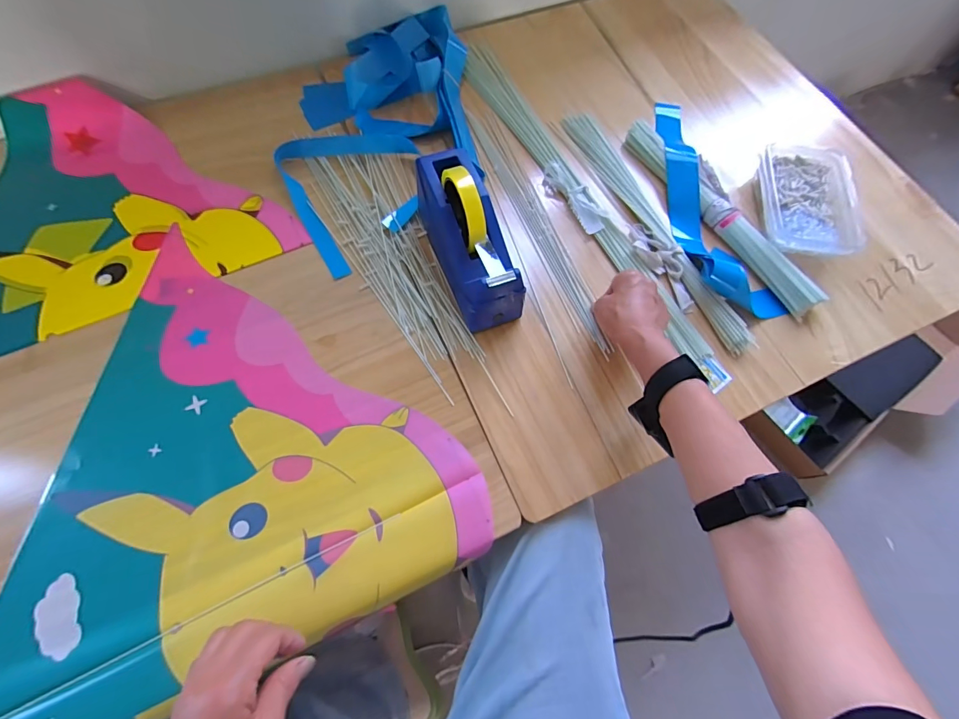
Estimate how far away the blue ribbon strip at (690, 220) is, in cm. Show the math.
Opposite edges: (654, 104), (768, 318)
True size ~ 34.8 cm
Size in the image = sqrt((768 - 654)**2 + (318 - 104)**2) = 242 px
Focal length ~ 410 px
Depth = focal length * true size / size in the image = 410 * 34.8 / 242 = 59.0 cm
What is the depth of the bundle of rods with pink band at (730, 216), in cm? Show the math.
Opposite edges: (632, 126), (813, 308)
True size ~ 36.3 cm
Size in the image = sqrt((813 - 632)**2 + (308 - 126)**2) = 257 px
Depth = focal length * true size / size in the image = 410 * 36.3 / 257 = 57.9 cm
